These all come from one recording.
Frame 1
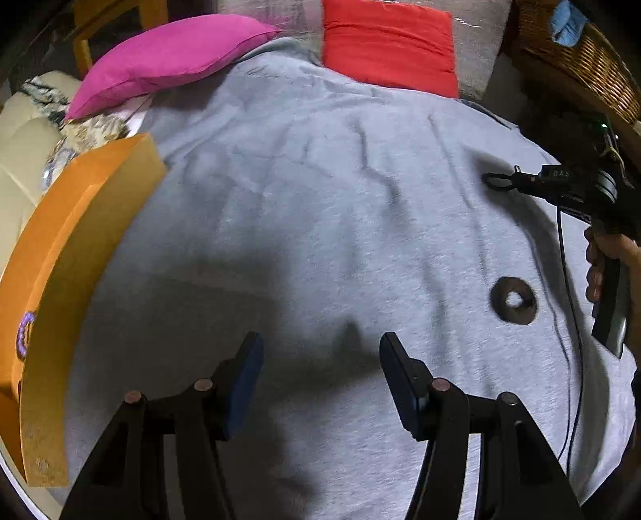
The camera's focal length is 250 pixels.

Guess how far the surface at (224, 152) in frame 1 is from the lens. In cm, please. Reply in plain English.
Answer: I'd say 25.6 cm.
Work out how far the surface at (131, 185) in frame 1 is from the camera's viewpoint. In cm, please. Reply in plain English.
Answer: Somewhere near 17.6 cm.
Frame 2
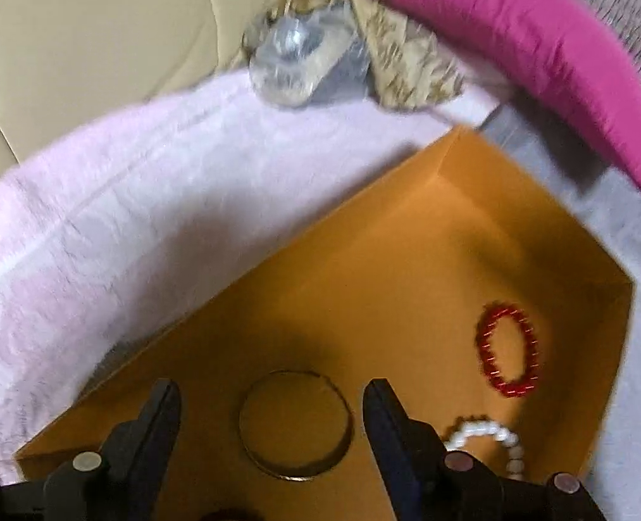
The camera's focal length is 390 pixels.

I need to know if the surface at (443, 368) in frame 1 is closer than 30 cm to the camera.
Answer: yes
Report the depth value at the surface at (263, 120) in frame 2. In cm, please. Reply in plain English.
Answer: 35.4 cm from the camera.
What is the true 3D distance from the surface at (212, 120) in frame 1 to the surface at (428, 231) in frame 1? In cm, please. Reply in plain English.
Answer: My estimate is 35.1 cm.
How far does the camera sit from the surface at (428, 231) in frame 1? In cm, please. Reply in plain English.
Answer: Somewhere near 19.0 cm.
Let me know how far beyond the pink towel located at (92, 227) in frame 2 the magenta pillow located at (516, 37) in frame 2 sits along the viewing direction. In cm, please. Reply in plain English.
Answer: 7.7 cm behind.
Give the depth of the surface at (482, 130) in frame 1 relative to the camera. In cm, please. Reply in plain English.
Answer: It's 35.1 cm away.
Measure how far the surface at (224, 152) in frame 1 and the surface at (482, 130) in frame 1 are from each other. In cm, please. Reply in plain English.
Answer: approx 44.6 cm
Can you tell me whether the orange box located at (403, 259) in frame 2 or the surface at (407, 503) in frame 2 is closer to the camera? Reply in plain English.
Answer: The surface at (407, 503) in frame 2, it seems.
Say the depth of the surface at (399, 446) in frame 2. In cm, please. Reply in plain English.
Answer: Somewhere near 8.3 cm.
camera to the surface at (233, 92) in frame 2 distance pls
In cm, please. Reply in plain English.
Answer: Somewhere near 37.4 cm.
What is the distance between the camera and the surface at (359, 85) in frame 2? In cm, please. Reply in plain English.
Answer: Around 41.3 cm.
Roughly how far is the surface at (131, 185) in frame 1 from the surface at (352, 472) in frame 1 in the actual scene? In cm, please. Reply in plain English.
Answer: ~28.3 cm
